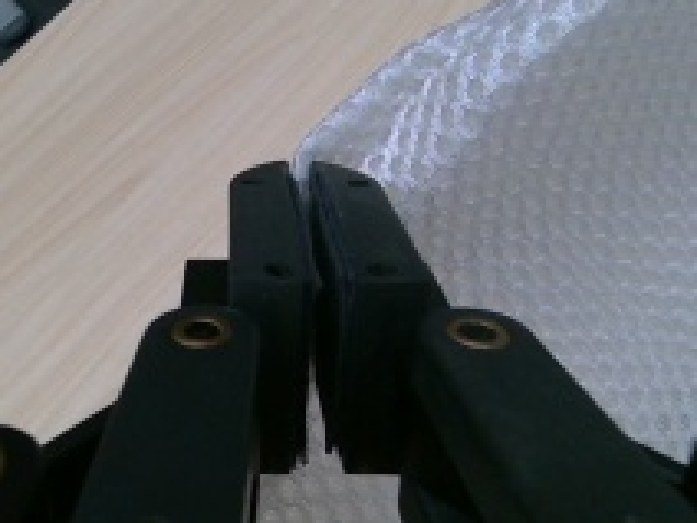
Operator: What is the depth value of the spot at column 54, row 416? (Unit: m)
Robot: 0.264 metres.
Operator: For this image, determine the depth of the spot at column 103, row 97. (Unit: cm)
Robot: 31.7 centimetres.
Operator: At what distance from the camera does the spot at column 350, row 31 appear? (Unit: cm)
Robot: 30.5 centimetres.
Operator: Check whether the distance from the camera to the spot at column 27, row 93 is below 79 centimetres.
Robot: Yes.
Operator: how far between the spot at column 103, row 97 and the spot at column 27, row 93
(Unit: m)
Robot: 0.044 metres.
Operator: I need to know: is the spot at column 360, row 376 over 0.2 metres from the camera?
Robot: No.
